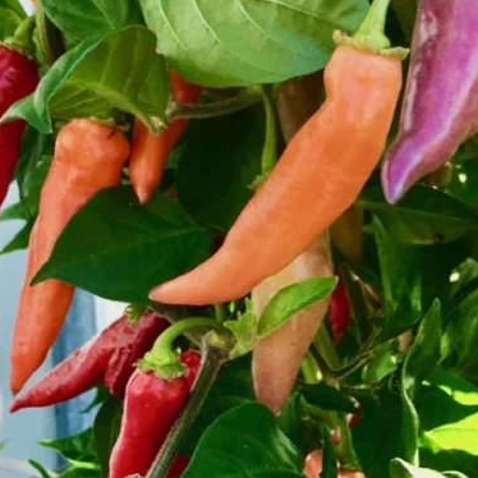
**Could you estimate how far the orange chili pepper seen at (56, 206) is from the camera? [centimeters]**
45.2 centimetres

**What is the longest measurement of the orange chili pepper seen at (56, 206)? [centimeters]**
8.5 centimetres

